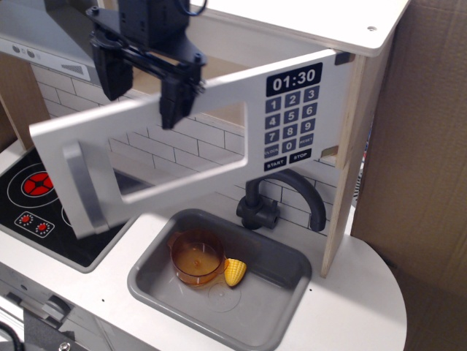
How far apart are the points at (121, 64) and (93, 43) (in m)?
0.030
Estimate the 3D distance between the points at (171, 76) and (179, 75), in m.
0.006
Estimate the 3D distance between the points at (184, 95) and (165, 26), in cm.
4.8
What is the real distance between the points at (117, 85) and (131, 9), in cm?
8.2
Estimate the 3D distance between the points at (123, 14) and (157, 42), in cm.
2.8
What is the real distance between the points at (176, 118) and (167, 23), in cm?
6.8
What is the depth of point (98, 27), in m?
0.331
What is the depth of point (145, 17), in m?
0.286
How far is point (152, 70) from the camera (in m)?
0.323
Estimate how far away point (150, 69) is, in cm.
32.3
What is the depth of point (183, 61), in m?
0.297
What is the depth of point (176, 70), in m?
0.309
